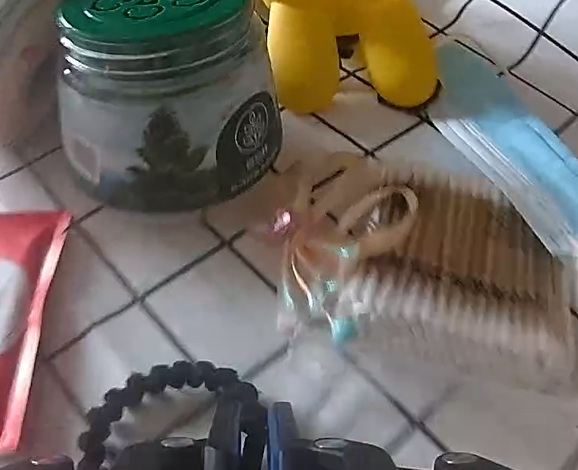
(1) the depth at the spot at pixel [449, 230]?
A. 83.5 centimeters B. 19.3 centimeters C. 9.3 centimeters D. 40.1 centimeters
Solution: B.
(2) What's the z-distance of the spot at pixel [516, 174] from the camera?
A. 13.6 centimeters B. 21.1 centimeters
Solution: B.
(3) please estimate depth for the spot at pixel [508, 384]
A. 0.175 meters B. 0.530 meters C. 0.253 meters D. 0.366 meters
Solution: A.
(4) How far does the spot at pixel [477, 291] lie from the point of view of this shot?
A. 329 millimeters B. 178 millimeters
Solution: B.
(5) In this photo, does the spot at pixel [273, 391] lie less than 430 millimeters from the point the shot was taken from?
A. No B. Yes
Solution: B.
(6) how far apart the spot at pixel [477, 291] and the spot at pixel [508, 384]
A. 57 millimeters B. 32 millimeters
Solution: B.
